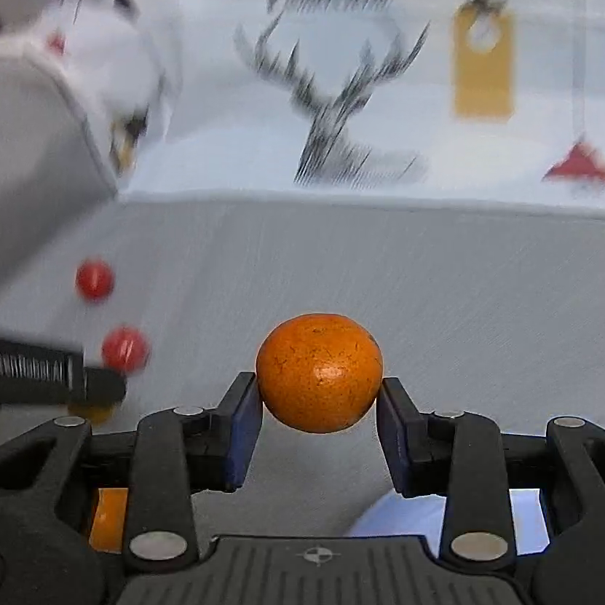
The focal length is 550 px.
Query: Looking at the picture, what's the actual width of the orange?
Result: 3.3 cm
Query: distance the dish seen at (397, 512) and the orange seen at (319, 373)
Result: 14.9 cm
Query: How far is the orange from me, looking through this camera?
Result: 13.2 cm
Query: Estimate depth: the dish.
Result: 24.2 cm
